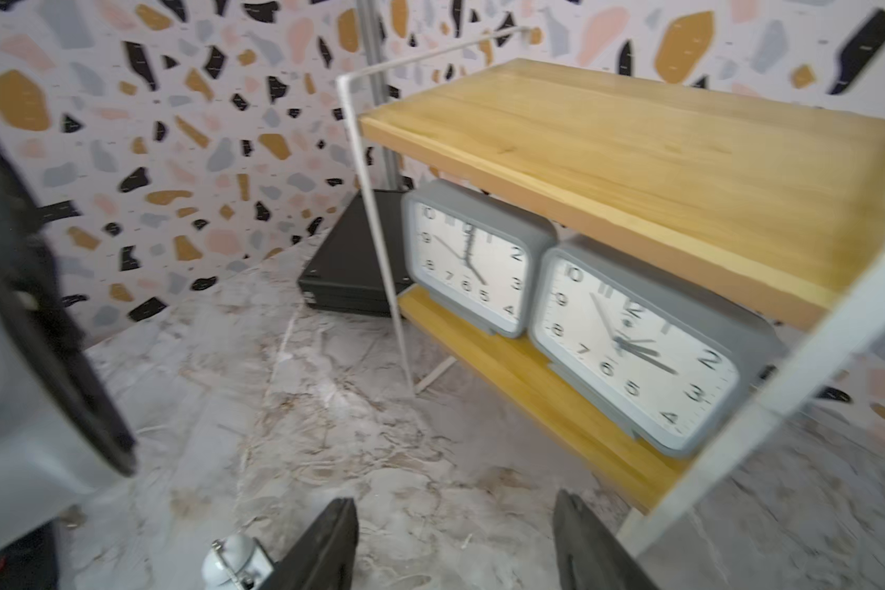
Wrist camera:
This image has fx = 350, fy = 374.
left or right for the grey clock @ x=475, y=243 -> right
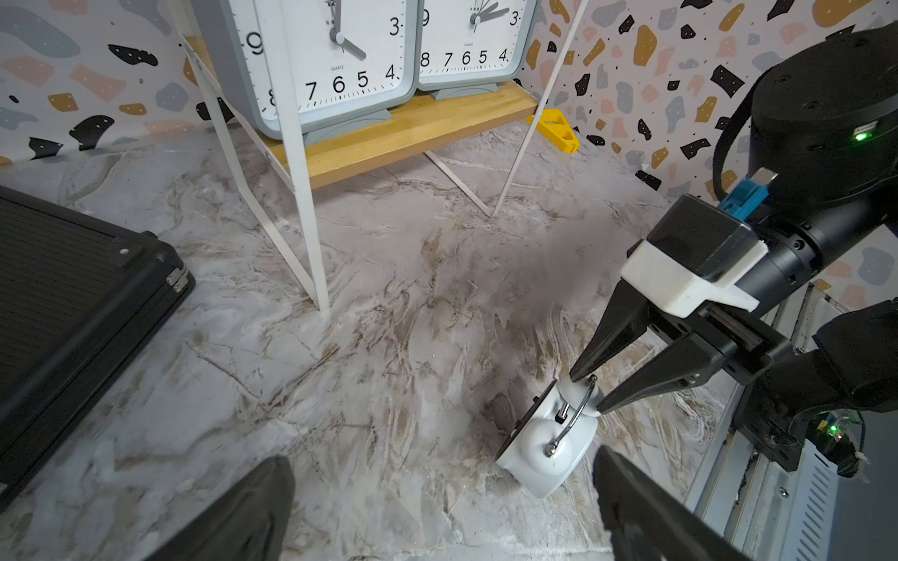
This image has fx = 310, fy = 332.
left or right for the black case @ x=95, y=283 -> left
